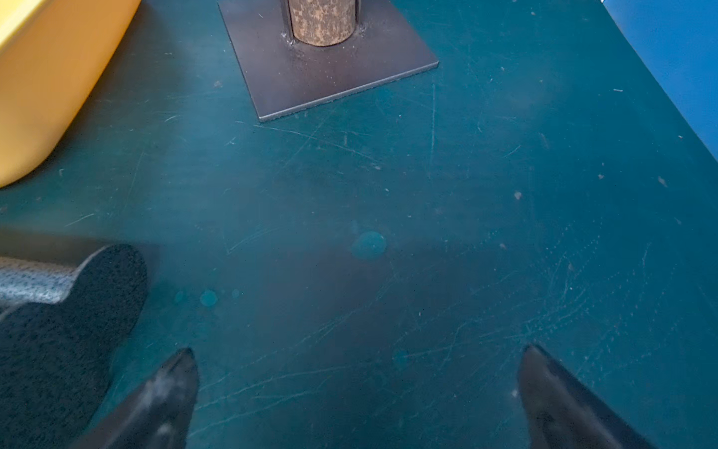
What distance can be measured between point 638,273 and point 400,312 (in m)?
0.139

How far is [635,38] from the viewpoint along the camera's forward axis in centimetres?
30.9

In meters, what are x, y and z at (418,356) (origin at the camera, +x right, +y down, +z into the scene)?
(0.028, 0.058, 0.170)

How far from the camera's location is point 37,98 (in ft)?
0.586

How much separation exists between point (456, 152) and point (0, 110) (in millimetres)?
259

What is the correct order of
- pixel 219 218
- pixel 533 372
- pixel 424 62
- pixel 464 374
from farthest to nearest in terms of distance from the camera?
pixel 424 62 > pixel 219 218 > pixel 464 374 > pixel 533 372

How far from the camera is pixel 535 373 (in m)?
0.099

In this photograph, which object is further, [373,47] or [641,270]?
[373,47]

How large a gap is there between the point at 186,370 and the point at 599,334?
7.50 inches

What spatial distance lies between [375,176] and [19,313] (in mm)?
169

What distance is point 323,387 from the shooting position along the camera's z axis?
0.161 m

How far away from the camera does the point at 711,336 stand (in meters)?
0.185

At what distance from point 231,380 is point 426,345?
0.093 meters

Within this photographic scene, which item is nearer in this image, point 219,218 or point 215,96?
point 219,218

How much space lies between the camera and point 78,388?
138 millimetres

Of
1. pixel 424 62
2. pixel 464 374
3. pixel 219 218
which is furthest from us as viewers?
pixel 424 62

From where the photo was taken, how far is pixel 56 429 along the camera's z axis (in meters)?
0.132

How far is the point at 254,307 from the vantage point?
17.4 centimetres

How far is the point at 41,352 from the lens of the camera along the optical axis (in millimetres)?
119

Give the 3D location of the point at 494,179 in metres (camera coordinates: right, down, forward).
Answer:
(0.088, -0.028, 0.220)

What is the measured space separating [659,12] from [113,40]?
18.06 inches

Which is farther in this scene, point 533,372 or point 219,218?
point 219,218

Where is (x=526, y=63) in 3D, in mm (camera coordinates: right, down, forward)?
(141, -127, 274)
